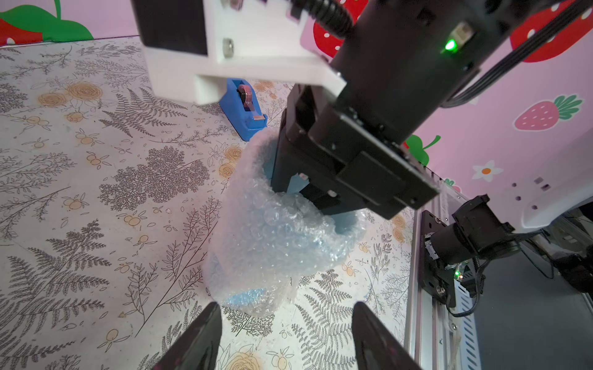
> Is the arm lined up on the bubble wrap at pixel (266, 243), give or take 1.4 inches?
Yes.
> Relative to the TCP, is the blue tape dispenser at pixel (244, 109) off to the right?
No.
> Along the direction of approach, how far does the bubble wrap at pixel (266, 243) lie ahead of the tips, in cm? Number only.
4
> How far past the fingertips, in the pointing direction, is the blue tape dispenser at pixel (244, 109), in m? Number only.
0.33
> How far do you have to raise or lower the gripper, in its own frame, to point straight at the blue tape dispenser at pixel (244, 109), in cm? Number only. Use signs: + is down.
-4
